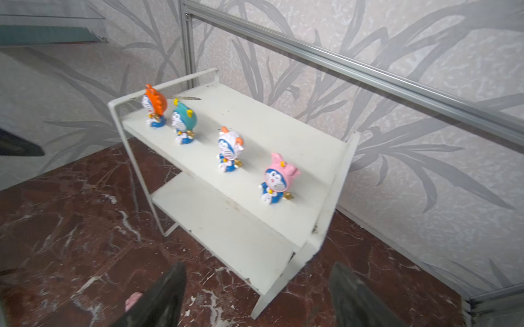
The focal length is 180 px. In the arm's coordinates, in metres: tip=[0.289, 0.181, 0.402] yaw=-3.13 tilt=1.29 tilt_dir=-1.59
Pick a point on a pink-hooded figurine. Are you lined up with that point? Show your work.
Pink-hooded figurine: pixel (281, 173)
Where the gripper would land if lowered vertically: below the picture
Gap right in the picture ≈ 0.029 m
Gap up in the picture ≈ 0.088 m
Picture right, in the arm's axes = (cos(yaw), sin(yaw)) = (cos(-3.13), sin(-3.13)) = (-1.000, -0.012)
Picture up, in the arm's axes = (-sin(yaw), cos(yaw)) = (0.012, -1.000)
Move = gap right * picture right + gap up * picture up = 0.029 * (-1.000, -0.012) + 0.088 * (0.012, -1.000) = (-0.028, -0.088) m
Goal = tip + move = (0.289, 0.181) + (-0.028, -0.088) = (0.261, 0.093) m
Distance to move = sqrt((-0.028)^2 + (-0.088)^2) = 0.092 m
Lined up (within 0.02 m)? 0.092 >= 0.02, so no
